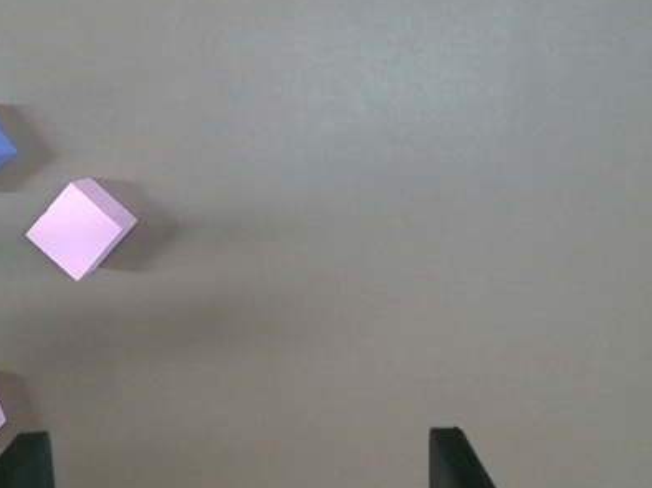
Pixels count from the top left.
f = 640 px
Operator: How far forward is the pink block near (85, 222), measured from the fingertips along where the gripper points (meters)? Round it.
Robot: 0.38 m
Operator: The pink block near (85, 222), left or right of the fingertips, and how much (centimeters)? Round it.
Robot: left by 15 cm
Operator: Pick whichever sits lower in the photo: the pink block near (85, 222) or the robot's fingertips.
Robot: the robot's fingertips
